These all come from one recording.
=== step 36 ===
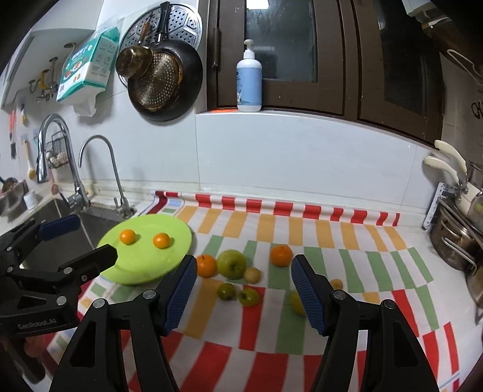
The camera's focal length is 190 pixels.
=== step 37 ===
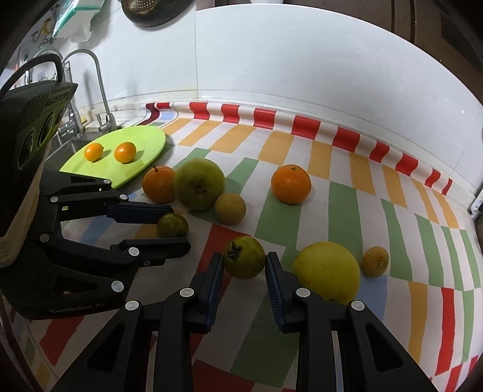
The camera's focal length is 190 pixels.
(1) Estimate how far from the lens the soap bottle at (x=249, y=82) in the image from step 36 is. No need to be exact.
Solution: I'd estimate 35 centimetres.
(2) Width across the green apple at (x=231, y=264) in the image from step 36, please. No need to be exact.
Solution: About 5 centimetres across.
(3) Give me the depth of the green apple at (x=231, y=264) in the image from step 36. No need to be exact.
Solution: 28 centimetres.
